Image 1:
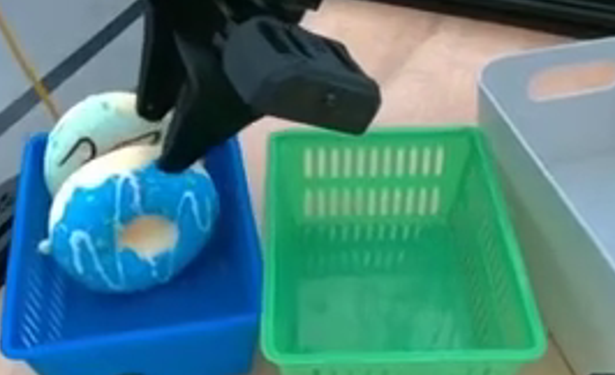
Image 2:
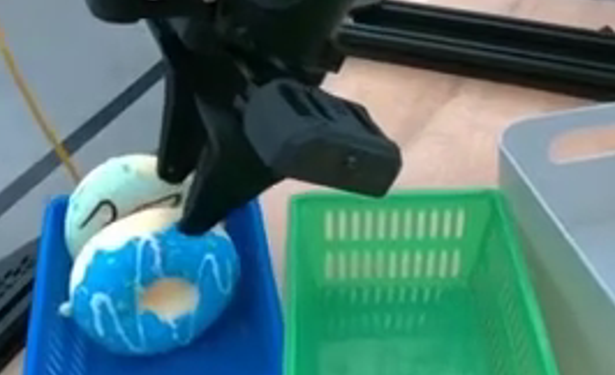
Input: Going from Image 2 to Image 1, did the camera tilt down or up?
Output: down
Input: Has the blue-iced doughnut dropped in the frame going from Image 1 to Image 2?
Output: yes
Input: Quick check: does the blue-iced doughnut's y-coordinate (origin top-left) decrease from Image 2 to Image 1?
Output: yes
